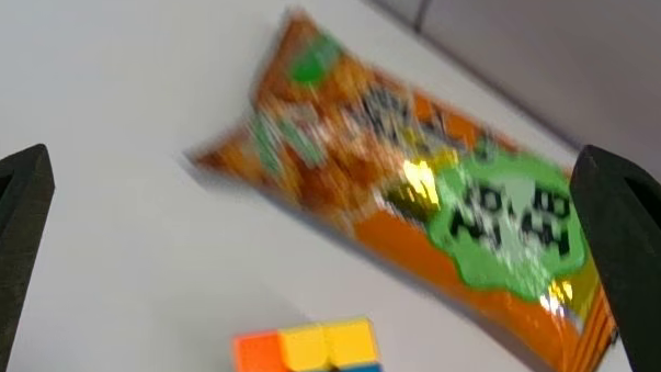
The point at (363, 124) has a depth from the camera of 37.1 cm.
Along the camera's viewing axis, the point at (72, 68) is 38.4 cm out.
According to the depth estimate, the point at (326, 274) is 37.4 cm from the camera.
